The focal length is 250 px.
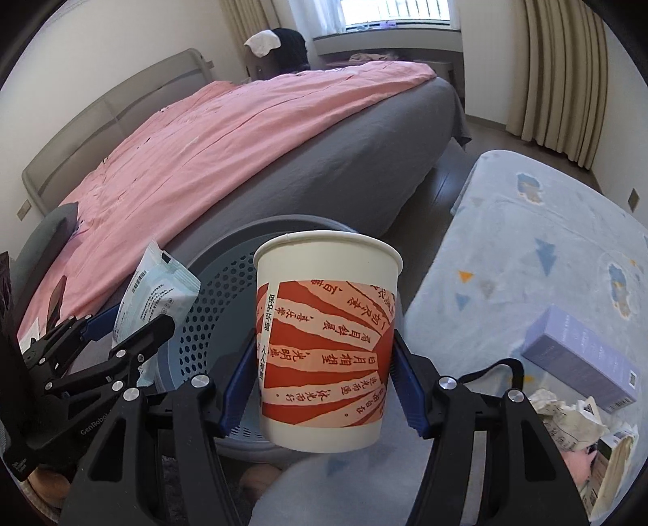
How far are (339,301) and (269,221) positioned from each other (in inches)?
9.19

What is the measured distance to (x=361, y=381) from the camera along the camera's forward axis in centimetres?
8.2

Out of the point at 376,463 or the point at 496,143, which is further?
the point at 496,143

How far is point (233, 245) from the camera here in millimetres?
306

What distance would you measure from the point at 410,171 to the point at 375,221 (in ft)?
0.674

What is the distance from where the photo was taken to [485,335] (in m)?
0.176

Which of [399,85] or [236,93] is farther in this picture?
[236,93]

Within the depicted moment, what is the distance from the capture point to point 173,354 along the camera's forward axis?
0.770 feet

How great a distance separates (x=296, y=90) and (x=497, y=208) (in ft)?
1.793

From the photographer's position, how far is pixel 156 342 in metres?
0.126

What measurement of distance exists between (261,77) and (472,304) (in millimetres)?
2018

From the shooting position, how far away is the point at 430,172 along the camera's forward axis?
1073mm

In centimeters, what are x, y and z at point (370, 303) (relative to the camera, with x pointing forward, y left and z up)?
(9.1, -1.7, -1.2)

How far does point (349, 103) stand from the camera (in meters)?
0.464

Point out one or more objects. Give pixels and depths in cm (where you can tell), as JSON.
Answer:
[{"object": "cup", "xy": [328, 336], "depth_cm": 8.3}, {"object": "box", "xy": [582, 360]}, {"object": "pack", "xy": [158, 295], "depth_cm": 14.3}]

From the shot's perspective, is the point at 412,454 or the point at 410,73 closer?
the point at 412,454

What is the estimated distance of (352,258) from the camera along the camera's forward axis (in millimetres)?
92

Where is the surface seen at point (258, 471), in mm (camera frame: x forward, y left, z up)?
(441, 162, -485)
